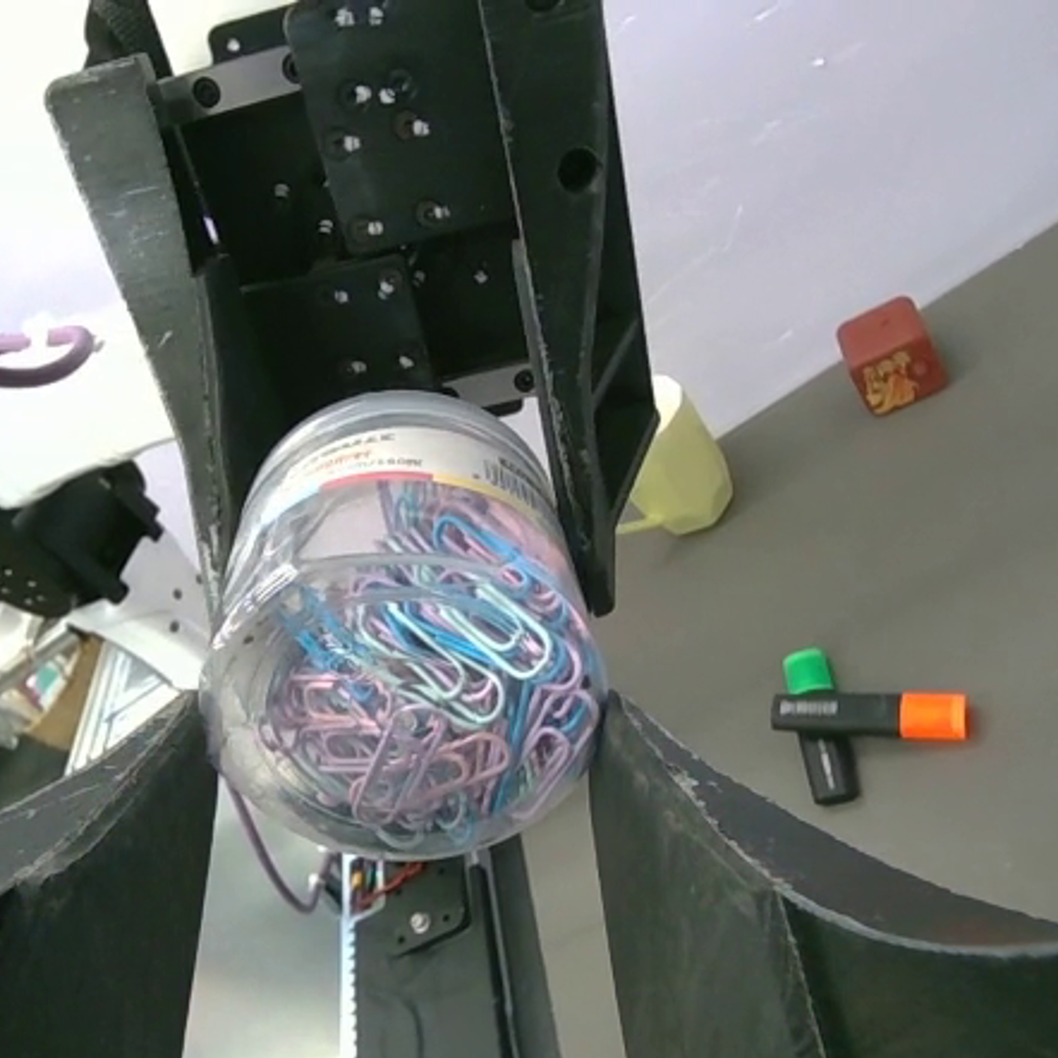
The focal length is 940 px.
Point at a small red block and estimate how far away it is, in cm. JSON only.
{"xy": [894, 360], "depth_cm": 67.4}
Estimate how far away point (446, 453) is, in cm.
14.2
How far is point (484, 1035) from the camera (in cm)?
59.3
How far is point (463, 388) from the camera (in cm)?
23.6
